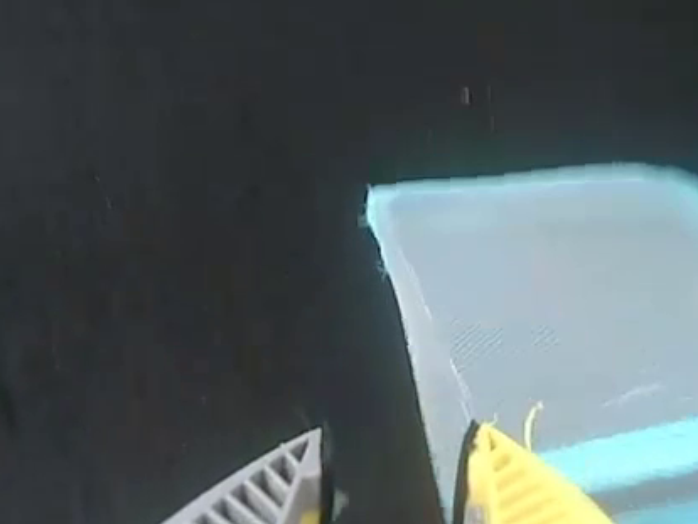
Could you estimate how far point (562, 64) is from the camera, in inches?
13.5 in.
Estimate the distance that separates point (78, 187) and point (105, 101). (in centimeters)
4.1 cm.
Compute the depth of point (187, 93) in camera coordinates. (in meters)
0.356 m.
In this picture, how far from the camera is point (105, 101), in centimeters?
35.9 cm.
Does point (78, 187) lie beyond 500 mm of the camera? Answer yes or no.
No.
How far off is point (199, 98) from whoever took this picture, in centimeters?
35.5 cm.
